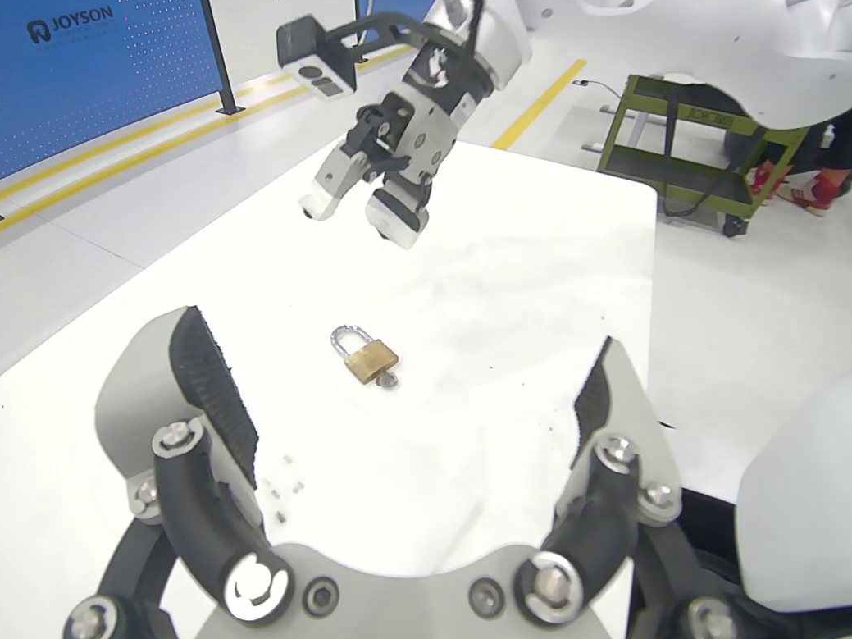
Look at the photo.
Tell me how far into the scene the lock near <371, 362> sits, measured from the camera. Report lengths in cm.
38.8 centimeters.
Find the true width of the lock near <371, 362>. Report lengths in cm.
4.3 centimeters.
